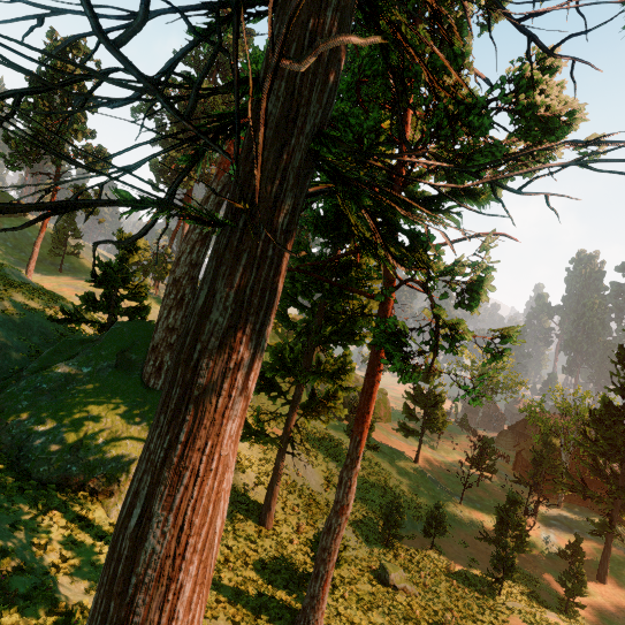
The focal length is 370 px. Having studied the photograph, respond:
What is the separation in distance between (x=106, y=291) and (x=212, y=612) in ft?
62.8

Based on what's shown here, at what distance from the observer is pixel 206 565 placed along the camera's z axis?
222 inches

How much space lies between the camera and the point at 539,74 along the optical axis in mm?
8695

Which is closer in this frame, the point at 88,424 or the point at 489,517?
the point at 88,424

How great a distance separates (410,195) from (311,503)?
20423mm

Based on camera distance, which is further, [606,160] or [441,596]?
[441,596]

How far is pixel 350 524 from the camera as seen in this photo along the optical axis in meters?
25.6

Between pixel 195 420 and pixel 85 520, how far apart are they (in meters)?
12.2

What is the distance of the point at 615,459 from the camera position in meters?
31.4

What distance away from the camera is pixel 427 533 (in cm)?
2748

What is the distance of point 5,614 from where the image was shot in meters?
8.74

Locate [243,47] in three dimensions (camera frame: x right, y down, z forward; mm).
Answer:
(-9982, -38448, 53942)

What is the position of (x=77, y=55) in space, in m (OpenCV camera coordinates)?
(-21.50, -23.52, 34.17)

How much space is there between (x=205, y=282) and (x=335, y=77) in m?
4.08

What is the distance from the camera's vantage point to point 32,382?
1622cm

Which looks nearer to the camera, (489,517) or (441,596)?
(441,596)

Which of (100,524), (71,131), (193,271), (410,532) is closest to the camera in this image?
(100,524)

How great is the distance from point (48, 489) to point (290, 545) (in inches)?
452

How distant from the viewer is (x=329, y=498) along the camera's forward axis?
2748 cm

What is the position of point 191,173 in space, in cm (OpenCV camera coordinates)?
(-1597, -1843, 4911)

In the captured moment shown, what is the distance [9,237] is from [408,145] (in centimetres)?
6283

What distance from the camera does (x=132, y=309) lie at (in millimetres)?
22898

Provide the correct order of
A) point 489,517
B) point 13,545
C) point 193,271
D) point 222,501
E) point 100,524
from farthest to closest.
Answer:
point 489,517 > point 193,271 > point 100,524 > point 13,545 > point 222,501
